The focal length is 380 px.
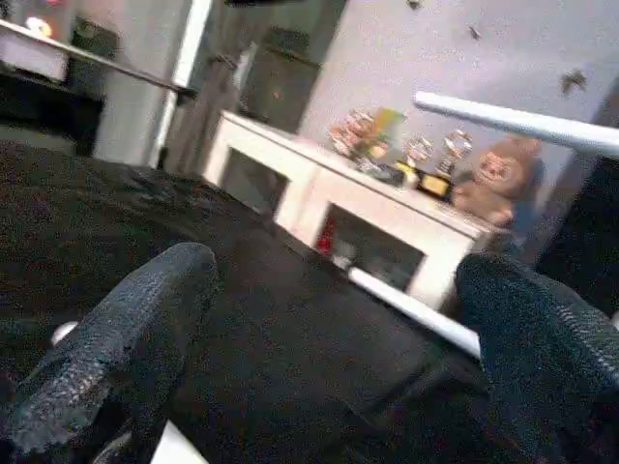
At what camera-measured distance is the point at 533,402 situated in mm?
70

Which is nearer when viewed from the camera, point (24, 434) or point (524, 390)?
point (24, 434)

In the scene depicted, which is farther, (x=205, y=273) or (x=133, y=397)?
(x=205, y=273)

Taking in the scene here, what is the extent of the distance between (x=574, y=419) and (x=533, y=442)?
1.2 centimetres

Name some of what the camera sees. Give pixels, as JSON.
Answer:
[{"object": "white cabinet", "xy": [319, 194]}]

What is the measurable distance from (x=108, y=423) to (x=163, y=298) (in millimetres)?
22

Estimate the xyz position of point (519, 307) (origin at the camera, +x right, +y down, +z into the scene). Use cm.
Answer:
(4.0, 1.4, 7.4)

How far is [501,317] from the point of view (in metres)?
0.077

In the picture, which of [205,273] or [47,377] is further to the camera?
[205,273]

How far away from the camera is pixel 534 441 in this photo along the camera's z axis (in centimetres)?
7.0

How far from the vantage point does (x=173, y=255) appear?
84mm

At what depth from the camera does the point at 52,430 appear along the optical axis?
48mm

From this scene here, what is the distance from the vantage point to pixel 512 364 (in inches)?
2.93

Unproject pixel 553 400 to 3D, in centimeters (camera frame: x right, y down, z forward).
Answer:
(4.2, 2.8, 6.5)

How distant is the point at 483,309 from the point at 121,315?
0.072 meters

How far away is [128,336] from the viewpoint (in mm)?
61

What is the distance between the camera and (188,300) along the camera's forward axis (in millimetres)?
80

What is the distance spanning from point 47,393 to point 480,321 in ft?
0.261
